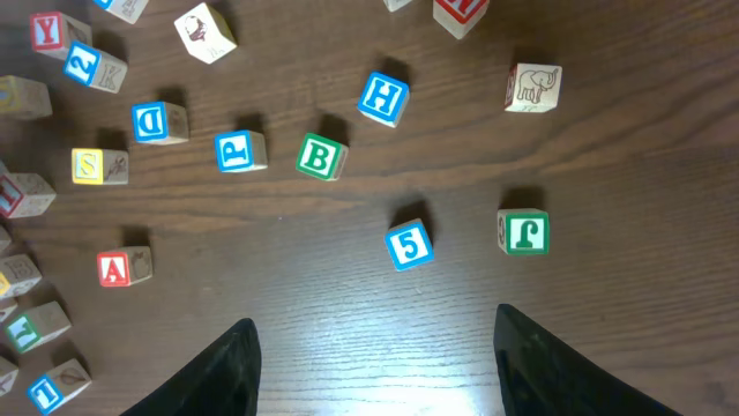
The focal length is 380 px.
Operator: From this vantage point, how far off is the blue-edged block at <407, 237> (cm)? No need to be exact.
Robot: 28 centimetres
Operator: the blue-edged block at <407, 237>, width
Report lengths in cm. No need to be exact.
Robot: 3 centimetres
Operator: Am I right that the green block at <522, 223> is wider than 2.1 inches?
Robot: no
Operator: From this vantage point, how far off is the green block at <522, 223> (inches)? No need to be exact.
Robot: 11 inches
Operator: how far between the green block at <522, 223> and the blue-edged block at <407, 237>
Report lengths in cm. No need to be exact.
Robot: 8 centimetres
